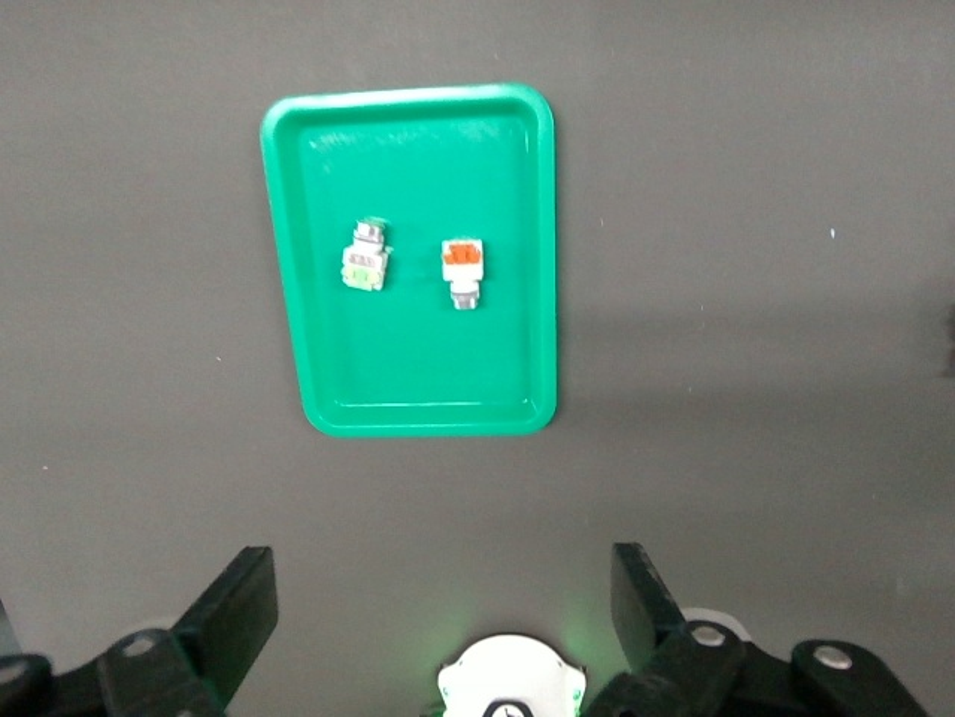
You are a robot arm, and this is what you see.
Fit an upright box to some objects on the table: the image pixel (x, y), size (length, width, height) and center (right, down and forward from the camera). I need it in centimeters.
1. green plastic tray: [436, 165]; [33.2, 26.5, 3.0]; [-5.6, -8.1, 57.0] cm

